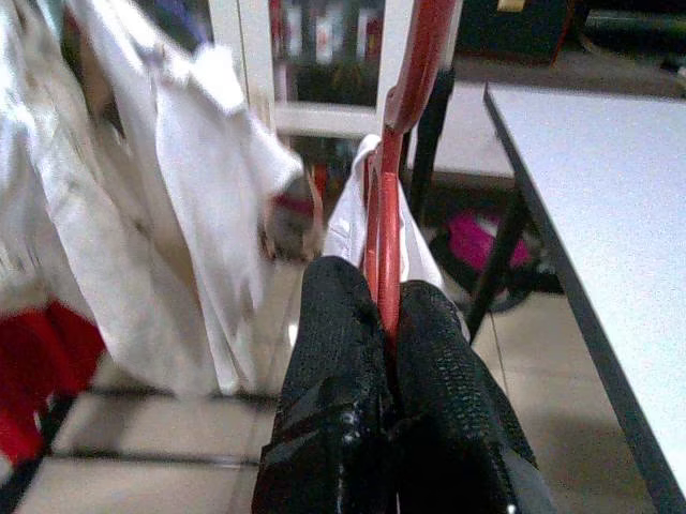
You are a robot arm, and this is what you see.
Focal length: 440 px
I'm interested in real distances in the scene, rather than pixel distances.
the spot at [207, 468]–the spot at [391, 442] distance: 891 mm.
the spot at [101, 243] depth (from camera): 416 mm.
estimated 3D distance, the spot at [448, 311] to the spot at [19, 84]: 402 mm.
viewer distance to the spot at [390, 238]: 91 mm.
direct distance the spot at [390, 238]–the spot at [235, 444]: 879 mm.
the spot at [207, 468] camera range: 821 mm.
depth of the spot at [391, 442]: 60 mm.
